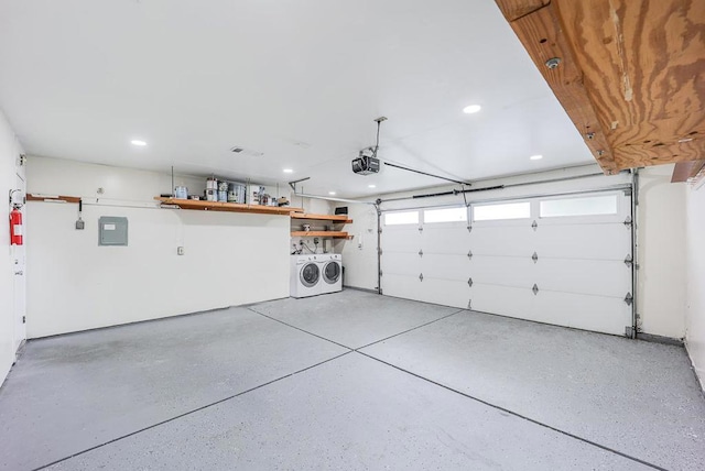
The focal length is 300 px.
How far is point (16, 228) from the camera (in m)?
2.816
